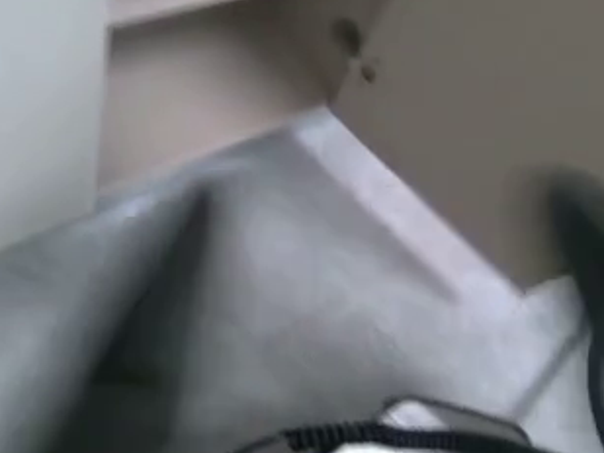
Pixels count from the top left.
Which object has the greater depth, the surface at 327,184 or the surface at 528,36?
surface at 327,184
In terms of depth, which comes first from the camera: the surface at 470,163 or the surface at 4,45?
surface at 4,45
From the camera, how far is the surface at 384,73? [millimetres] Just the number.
811
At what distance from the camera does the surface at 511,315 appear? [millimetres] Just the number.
1036
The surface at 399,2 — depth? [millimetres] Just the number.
739
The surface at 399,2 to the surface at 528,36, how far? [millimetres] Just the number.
166
